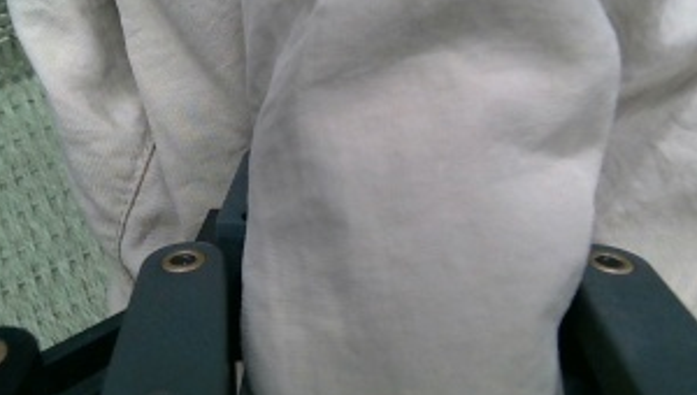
Tell me the distance between the camera and the point at (533, 49). -> Approximately 7cm.
Tell me the distance between the camera and the point at (184, 277). -> Approximately 7cm.
Tell me the distance between the camera and the point at (84, 305). -> Approximately 30cm.
Tell me the distance between the camera and the point at (419, 191). -> Approximately 6cm.
